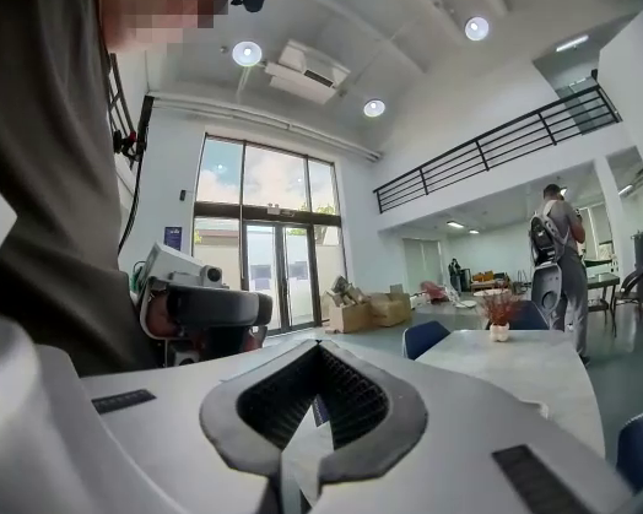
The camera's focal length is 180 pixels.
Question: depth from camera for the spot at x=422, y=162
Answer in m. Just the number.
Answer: 4.05

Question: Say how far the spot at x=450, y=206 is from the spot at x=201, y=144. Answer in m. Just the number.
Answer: 5.49

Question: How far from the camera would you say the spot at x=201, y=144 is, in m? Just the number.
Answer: 3.04

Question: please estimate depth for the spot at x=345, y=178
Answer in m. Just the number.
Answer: 4.90

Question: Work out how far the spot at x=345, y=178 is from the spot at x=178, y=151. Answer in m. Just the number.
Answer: 4.08

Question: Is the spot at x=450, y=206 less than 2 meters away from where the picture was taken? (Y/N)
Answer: N

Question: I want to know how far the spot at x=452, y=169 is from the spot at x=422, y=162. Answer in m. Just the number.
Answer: 0.82

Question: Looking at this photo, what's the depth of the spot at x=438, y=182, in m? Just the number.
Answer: 3.77

